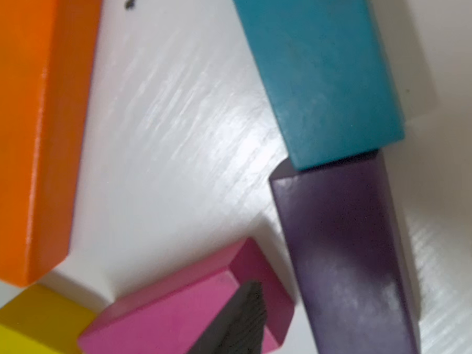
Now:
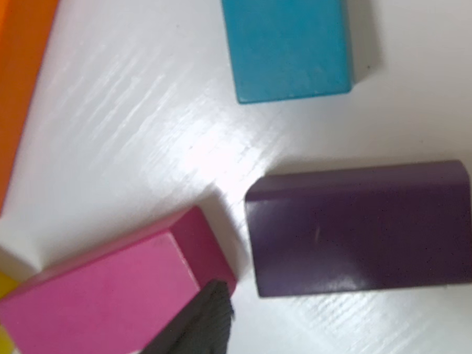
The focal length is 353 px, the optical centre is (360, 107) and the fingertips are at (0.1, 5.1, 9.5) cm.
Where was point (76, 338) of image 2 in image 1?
out of view
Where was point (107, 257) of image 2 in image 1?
[173, 294]
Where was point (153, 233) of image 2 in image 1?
[213, 271]
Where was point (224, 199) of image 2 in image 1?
[273, 228]
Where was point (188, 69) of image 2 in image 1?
[225, 106]
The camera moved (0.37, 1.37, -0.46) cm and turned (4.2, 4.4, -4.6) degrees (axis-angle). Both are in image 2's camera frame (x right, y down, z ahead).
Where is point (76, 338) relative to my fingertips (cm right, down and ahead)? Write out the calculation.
In image 1: out of view, so can't triangulate
Depth by eye ≈ 10.1 cm
Right of the camera ≈ -8.2 cm
Down from the camera ≈ 6.2 cm
From the fingertips = (right, down, depth) − fingertips = (-8.2, 6.2, 10.1) − (0.1, 5.1, 9.5) = (-8.3, 1.1, 0.6) cm
Between the fingers? no
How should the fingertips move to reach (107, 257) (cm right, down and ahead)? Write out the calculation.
In image 1: (173, 294)
Lens distortion: small
Corrected for the turn = (173, 294) rotated by (-4.2, -4.4, 4.6) degrees = (110, 320)
Parallax in y = 320 − 257 = 63 px
Pixels from centre = 320 − 107 = 213 px
Depth = (focal length × move down − pixels from centre × move ahead) ÷ parallax = (353 × 1.37 − 213 × (-0.46)) ÷ 63 = (483.61 − (-97.98)) ÷ 63 = 581.59 ÷ 63 = 9.2 cm
Right of the camera ≈ -6.7 cm
Down from the camera ≈ 3.7 cm
From the fingertips = (right, down, depth) − fingertips = (-6.7, 3.7, 9.2) − (0.1, 5.1, 9.5) = (-6.8, -1.4, -0.3) cm
Between the fingers? no
